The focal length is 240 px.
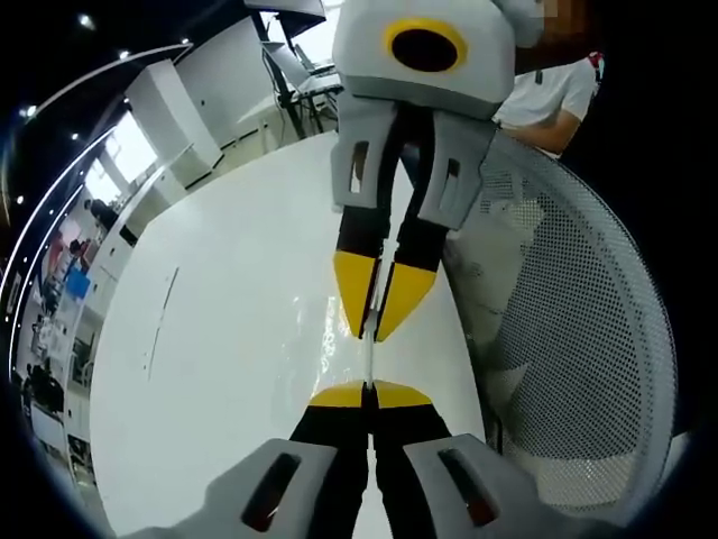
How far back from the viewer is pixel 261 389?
0.256m

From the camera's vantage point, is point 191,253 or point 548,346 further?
point 191,253

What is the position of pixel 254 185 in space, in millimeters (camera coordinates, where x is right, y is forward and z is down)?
(-307, 579, -231)

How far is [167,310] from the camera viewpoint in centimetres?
39.1

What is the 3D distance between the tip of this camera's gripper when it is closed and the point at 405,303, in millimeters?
40

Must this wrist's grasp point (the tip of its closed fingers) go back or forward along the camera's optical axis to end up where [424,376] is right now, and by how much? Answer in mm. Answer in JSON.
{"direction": "forward", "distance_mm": 101}

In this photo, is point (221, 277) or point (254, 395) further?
point (221, 277)

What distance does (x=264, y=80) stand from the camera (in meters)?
2.897

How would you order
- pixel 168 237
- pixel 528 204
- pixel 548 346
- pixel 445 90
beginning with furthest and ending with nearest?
1. pixel 168 237
2. pixel 528 204
3. pixel 548 346
4. pixel 445 90

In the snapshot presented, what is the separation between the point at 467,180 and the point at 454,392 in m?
0.204

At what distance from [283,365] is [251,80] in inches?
184.53

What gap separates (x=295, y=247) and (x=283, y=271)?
4.8 cm

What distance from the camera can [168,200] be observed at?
6.403ft

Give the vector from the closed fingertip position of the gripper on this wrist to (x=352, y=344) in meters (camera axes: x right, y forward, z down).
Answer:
(-0.011, 0.143, 0.037)

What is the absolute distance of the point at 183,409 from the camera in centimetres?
25.0

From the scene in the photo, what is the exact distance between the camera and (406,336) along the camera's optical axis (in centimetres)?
25.7

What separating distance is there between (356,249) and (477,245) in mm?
198

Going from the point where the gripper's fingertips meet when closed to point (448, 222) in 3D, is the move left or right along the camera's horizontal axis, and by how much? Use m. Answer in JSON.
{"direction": "right", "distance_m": 0.043}

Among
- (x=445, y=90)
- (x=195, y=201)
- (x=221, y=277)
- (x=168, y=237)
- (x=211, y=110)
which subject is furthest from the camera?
(x=211, y=110)

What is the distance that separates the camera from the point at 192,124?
8.246 feet

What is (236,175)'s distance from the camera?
68.4 cm

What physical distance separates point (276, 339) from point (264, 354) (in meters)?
0.027

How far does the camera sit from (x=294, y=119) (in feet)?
2.570

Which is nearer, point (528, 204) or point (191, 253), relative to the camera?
point (528, 204)

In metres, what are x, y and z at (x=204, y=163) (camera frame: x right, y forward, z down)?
(-2.495, 2.809, -1.647)

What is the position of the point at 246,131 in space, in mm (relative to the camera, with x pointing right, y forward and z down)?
(-2270, 3577, -2624)

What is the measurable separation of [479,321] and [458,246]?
103 millimetres
